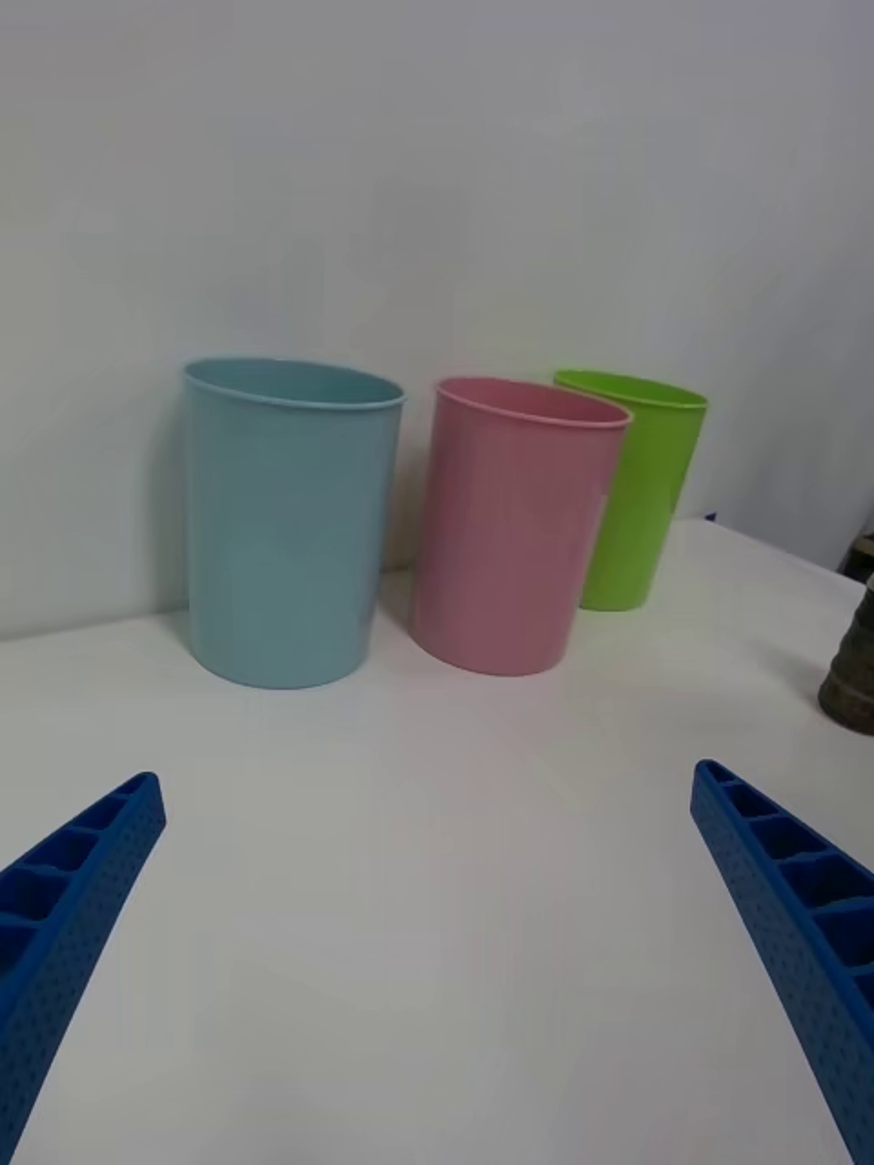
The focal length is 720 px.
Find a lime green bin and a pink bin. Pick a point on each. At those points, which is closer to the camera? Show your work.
Lime green bin: at (654, 459), depth ≈ 66.2 cm
Pink bin: at (514, 503), depth ≈ 51.5 cm
Comparison: 51.5 < 66.2
Closer to the camera: pink bin
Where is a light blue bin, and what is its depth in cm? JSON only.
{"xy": [286, 492], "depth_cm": 45.3}
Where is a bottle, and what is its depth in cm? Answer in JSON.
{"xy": [847, 694], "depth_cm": 56.8}
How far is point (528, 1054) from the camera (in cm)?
30.5
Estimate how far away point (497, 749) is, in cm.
49.5
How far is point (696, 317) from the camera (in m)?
0.845
